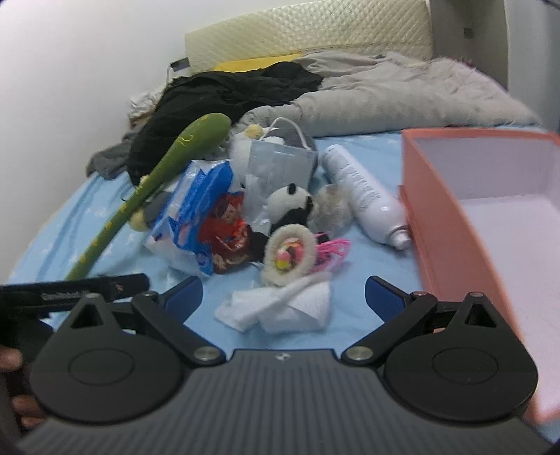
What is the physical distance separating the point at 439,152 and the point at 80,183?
1.697 meters

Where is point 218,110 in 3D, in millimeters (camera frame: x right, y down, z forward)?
(-155, -246, 565)

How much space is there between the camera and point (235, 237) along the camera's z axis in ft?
1.113

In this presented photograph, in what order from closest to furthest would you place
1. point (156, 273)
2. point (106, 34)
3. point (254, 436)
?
point (254, 436) → point (156, 273) → point (106, 34)

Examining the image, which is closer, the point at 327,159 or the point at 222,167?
the point at 222,167

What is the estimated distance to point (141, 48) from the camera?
59.06 inches

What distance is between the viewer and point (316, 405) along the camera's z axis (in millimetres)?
40

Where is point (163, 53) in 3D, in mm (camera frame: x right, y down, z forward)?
(-978, -1312, 1639)

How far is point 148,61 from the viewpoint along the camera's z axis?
1.593 meters

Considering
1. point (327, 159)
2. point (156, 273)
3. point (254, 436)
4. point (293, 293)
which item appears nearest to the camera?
point (254, 436)

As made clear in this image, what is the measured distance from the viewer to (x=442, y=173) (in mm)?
318

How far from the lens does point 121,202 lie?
21.45 inches

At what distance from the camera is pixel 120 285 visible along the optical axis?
171mm

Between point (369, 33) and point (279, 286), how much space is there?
1.827 metres

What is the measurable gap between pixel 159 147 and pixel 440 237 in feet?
1.993

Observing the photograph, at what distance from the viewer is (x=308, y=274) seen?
257mm

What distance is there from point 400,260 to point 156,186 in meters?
0.352

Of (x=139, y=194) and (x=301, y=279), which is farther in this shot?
(x=139, y=194)

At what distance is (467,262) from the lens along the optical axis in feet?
0.472

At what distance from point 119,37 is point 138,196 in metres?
1.850

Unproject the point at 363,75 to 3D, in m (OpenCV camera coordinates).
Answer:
(0.280, -0.498, 0.801)

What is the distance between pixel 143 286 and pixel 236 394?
0.610ft

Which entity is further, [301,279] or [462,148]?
[462,148]
